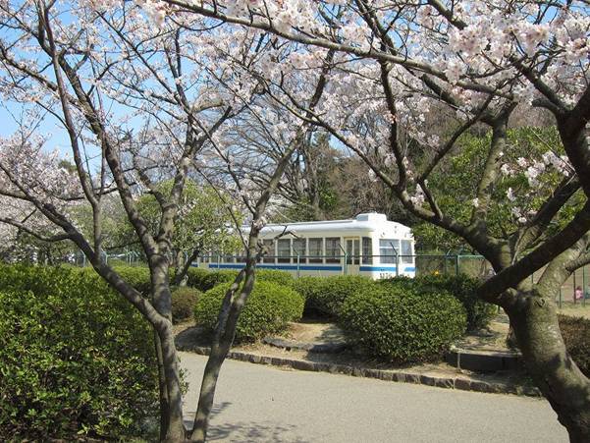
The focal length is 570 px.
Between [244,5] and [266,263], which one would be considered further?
[266,263]

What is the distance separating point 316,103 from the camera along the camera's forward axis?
530 centimetres

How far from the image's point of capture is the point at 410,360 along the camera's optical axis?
9.27 meters

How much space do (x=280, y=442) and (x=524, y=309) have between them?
328 centimetres

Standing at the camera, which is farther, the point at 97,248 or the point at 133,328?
the point at 133,328

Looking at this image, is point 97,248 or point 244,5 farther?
point 97,248

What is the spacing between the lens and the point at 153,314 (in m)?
4.20

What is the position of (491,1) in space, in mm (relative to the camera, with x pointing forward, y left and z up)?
(3599, -1239, 1387)

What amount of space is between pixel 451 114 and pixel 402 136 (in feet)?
7.17

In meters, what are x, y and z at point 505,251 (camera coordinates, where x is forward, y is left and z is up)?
(3.62, -1.33, -0.19)

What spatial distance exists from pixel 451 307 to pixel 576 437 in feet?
20.2

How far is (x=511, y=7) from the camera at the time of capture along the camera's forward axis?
10.8ft

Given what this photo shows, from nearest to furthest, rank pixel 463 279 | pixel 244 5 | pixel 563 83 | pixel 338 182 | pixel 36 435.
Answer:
pixel 244 5, pixel 563 83, pixel 36 435, pixel 463 279, pixel 338 182

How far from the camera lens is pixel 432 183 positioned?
1374 centimetres

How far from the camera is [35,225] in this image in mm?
17353

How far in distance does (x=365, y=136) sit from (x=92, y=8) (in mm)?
3145

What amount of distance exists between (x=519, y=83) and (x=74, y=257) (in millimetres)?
26859

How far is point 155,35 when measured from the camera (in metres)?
4.90

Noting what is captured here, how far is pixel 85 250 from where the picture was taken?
165 inches

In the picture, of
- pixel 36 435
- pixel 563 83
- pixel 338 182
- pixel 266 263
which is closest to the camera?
pixel 563 83

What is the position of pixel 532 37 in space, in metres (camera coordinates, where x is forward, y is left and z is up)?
(2.76, -1.15, 0.89)

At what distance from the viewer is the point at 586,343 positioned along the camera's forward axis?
7.53 meters

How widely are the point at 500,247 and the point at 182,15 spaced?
3.03m
